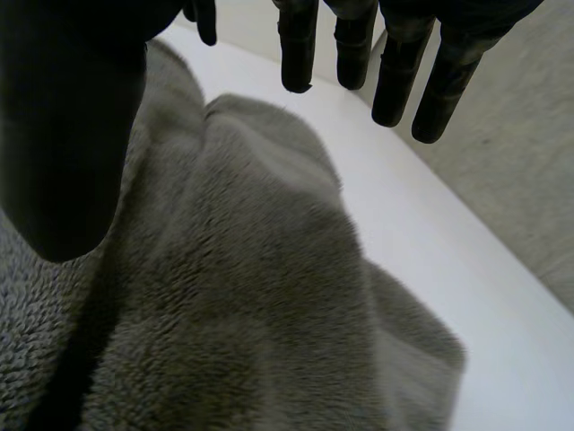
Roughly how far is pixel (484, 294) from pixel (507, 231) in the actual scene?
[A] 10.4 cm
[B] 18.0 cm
B
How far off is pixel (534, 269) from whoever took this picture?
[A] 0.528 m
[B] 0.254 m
A
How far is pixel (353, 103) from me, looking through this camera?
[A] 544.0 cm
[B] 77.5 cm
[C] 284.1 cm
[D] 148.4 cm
B
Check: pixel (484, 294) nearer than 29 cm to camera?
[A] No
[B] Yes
A
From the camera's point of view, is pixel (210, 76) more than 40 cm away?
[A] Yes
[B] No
A
